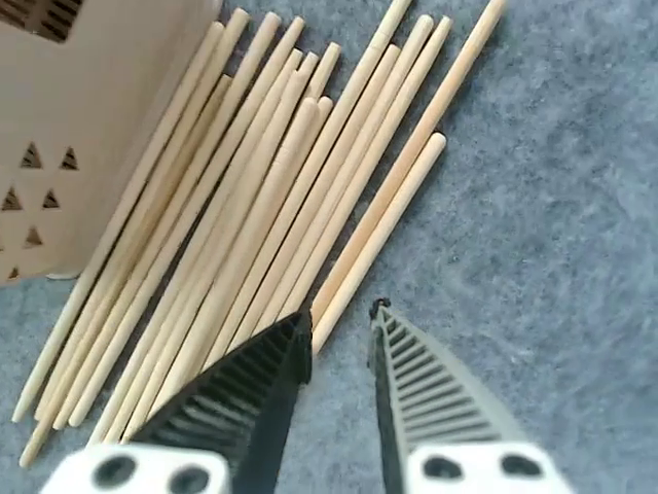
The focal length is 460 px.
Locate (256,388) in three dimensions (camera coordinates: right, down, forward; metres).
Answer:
(-0.015, 0.030, 0.098)

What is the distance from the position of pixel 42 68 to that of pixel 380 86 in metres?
0.101

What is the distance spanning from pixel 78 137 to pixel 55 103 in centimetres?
1.7

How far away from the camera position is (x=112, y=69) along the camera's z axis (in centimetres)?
14.8

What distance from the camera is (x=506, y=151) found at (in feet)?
0.510

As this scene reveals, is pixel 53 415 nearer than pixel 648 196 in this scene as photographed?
No

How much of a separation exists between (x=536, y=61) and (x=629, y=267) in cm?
7.3

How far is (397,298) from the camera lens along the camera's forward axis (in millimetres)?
169

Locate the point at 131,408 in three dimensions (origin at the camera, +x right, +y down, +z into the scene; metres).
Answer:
(-0.081, 0.067, 0.192)

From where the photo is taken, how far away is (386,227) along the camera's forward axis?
0.164 meters

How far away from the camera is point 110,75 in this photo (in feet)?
0.488

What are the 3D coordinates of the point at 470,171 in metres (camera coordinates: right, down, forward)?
(0.048, -0.025, 0.159)

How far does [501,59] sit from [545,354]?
0.329 feet

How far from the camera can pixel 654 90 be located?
0.144 metres

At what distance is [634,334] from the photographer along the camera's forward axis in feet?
0.499

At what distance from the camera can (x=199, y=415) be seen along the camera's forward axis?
89mm

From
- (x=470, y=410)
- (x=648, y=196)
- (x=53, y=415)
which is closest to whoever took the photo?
(x=470, y=410)

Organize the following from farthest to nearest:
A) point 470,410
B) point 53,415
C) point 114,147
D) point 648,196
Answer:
point 53,415
point 114,147
point 648,196
point 470,410

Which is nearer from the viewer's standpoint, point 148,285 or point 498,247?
point 498,247

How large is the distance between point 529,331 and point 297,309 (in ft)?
0.270

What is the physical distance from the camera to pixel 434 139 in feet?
0.517

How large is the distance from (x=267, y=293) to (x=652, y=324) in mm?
130

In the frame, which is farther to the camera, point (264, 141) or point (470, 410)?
point (264, 141)
